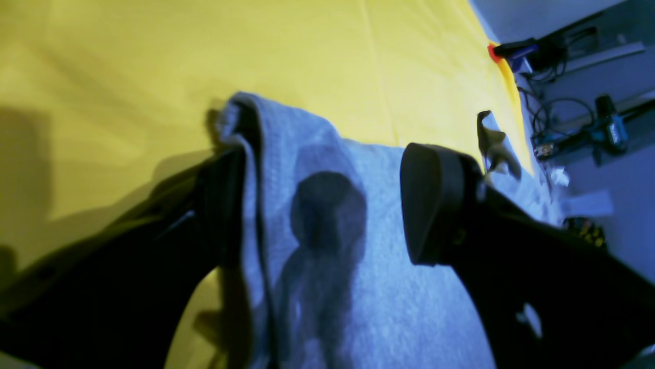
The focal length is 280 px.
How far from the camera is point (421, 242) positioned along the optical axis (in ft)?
0.279

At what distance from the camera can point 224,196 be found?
0.284 feet

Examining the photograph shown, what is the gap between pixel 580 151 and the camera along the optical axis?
910 millimetres

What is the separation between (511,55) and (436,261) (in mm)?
869

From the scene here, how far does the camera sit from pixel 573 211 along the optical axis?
40.91 inches

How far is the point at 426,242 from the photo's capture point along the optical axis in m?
0.083

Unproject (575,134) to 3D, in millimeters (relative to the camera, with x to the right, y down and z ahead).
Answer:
(786, -173, 890)

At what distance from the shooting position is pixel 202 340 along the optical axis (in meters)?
0.095

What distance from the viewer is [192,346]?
94 millimetres

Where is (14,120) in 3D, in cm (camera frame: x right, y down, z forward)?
(-9.4, -2.0, 8.0)

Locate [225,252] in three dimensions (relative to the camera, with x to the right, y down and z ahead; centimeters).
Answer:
(-3.4, 2.0, 8.7)

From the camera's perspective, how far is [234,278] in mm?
103

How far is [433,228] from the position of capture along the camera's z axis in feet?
0.262
